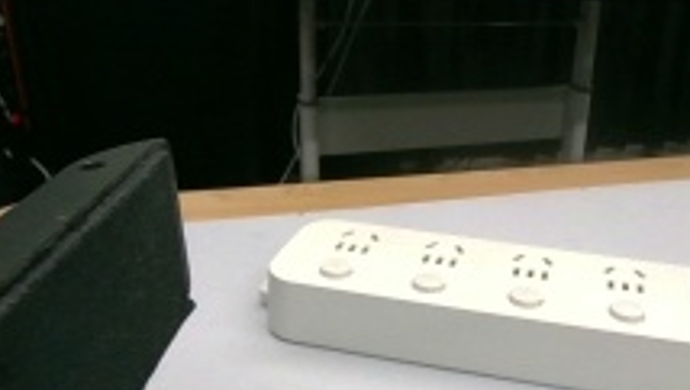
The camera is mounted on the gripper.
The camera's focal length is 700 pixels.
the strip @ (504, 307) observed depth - 289 millimetres
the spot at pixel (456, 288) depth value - 305 millimetres
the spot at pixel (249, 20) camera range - 2005 millimetres
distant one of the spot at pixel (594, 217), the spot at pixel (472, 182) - The spot at pixel (472, 182)
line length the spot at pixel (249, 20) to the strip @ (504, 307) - 1825 millimetres
